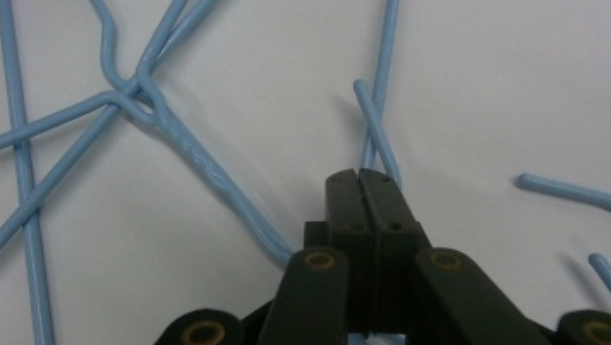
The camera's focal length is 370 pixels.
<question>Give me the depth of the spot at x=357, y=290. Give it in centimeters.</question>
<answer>Approximately 7.7 cm</answer>
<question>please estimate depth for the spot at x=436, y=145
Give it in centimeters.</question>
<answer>Approximately 13.2 cm</answer>
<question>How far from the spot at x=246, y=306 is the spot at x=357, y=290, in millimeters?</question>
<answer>Approximately 57 mm</answer>
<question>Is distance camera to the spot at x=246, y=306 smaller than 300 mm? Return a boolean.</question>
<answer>True</answer>
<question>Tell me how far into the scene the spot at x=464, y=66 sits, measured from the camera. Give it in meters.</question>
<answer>Approximately 0.139 m</answer>
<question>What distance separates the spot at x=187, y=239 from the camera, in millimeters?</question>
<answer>Approximately 129 mm</answer>
